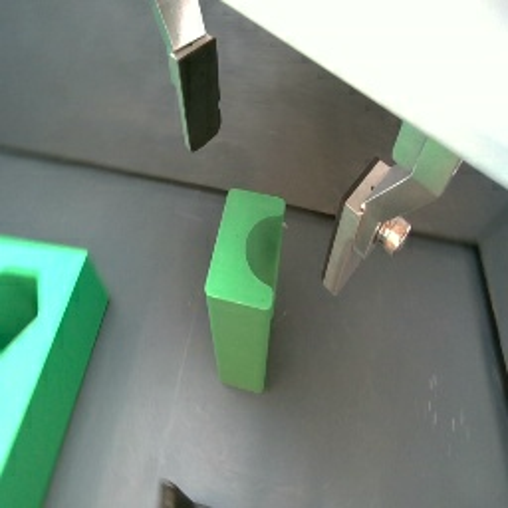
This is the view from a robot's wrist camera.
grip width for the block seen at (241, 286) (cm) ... 3.5
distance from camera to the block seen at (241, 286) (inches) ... 6.4
